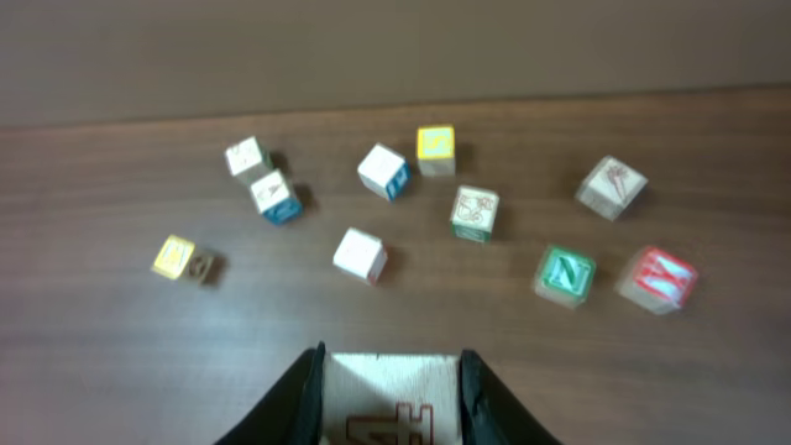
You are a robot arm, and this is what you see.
> If the cream cube at (361,255) is towed to the right on screen, is it being pulled toward the green cube at (566,270)?
yes
> If you flipped this picture across its horizontal axis, on which side of the bird cube at (613,183) would the cream cube at (361,255) be: left or right?
left
> In pixel coordinates where y counts downward from the top row, which of the bird cube at (613,183) or the cream cube at (361,255) has the larger y value?
the cream cube
> Sorting the image centre and the bird cube at (613,183) by x descending, which comes first, the object or the centre?
the object
